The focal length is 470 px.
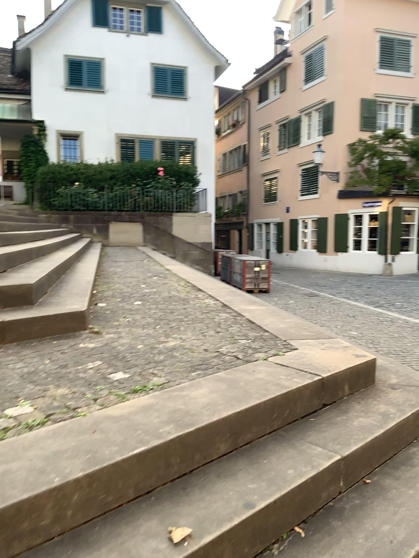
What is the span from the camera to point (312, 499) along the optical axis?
5.19 ft

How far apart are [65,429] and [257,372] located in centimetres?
92

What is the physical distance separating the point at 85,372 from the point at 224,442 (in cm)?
79

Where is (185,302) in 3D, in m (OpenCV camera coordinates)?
(-0.19, 0.25, 3.88)

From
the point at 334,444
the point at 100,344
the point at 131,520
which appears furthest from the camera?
the point at 100,344

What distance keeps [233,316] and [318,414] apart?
1.40m

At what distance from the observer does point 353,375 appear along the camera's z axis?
7.55 feet

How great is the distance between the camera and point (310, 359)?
7.68 feet

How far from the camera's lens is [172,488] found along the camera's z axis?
57.8 inches

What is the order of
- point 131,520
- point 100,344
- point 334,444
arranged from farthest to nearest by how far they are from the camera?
point 100,344
point 334,444
point 131,520

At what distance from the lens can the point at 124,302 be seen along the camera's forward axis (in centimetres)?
381

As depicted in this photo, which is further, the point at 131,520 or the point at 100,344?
the point at 100,344

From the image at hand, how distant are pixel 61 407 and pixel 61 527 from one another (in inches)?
20.3

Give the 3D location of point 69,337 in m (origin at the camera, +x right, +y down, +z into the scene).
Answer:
(-0.81, 0.38, 2.71)

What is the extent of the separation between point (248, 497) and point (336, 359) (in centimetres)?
111

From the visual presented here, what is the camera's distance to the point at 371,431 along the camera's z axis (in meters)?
1.86

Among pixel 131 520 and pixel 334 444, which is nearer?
pixel 131 520

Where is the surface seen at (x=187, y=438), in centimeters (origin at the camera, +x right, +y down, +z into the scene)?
(-7, 55, 156)

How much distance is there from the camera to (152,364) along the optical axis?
230 centimetres

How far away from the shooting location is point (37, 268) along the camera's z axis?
337 centimetres

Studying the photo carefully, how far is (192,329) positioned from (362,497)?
1.52 meters

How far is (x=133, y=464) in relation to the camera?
1412 mm
